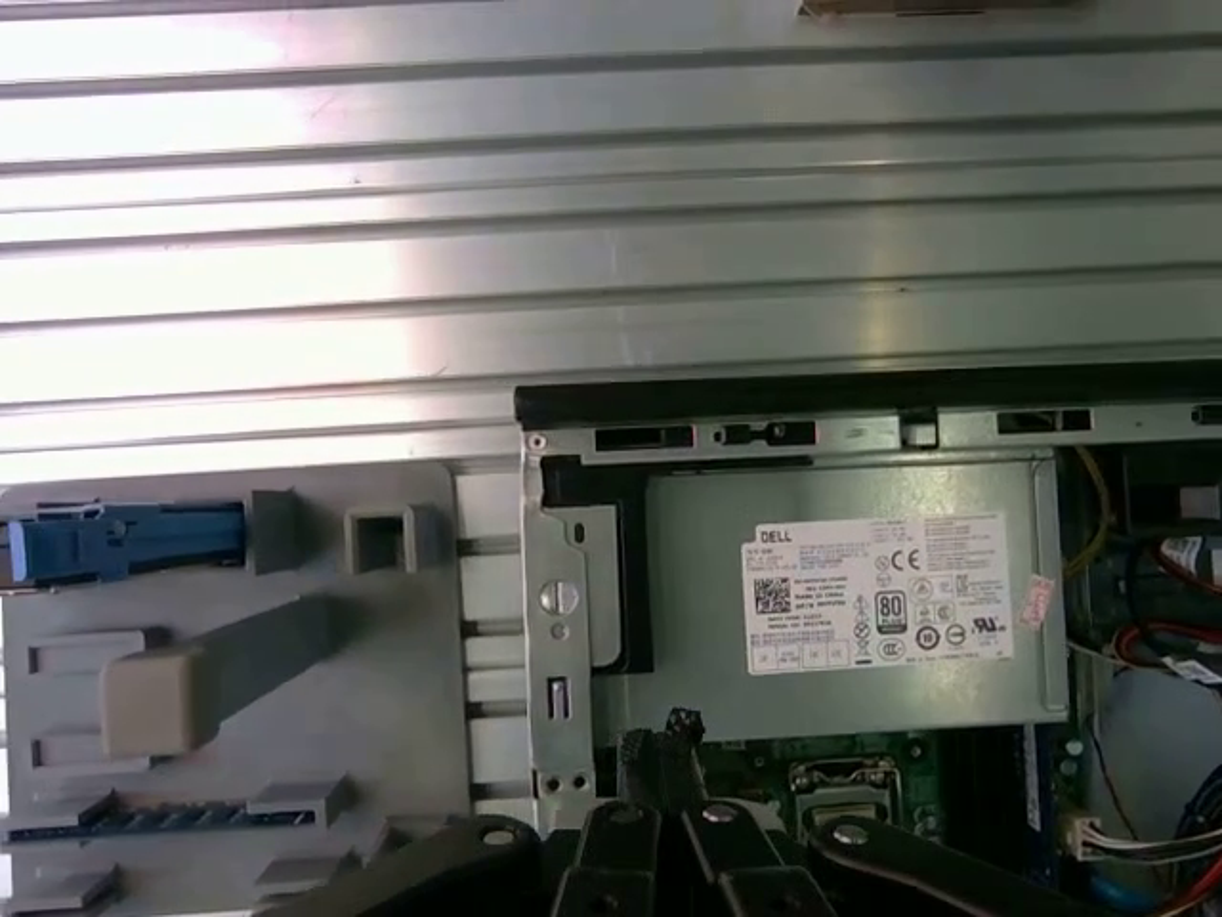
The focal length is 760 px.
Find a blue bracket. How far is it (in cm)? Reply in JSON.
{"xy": [83, 543], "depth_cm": 22.0}
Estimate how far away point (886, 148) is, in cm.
37.9
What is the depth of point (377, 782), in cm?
35.9
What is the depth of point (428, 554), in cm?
34.4
